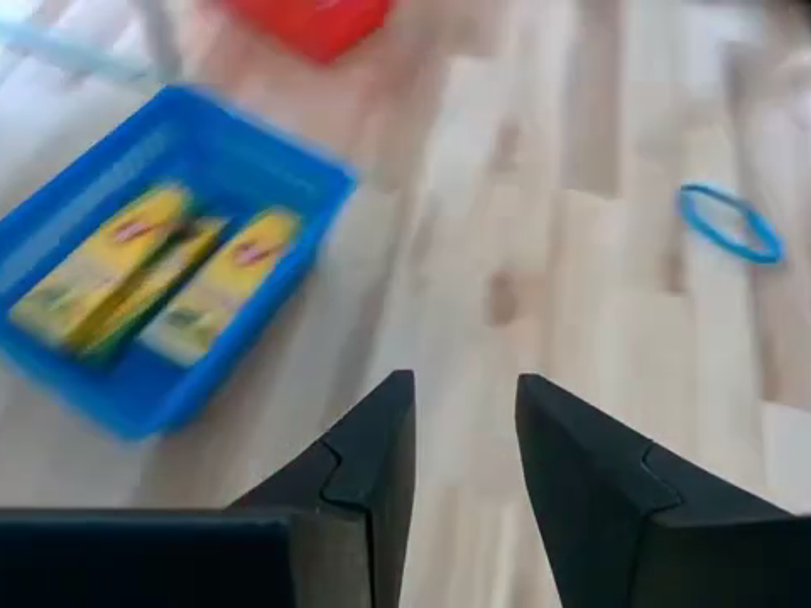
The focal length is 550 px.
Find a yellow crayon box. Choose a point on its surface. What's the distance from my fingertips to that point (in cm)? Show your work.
Where the fingertips would meet: at (465, 403), depth ≈ 11.0 cm
Yellow crayon box: at (183, 331), depth ≈ 25.9 cm
Ahead = object depth - fingertip depth = 25.9 - 11.0 = 14.9 cm
Right of the fingertips ≈ -12.0 cm
Down from the fingertips ≈ -0.8 cm
Straight-line distance = sqrt(ahead^2 + right^2 + down^2) = sqrt(14.9^2 + (-12.0)^2 + (-0.8)^2) = 19.1 cm
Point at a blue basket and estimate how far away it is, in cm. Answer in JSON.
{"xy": [186, 142], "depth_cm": 28.5}
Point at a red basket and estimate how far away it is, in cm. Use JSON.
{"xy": [321, 26], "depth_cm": 35.7}
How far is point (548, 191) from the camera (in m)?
0.357
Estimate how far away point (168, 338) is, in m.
0.257
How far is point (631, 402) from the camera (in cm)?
29.6
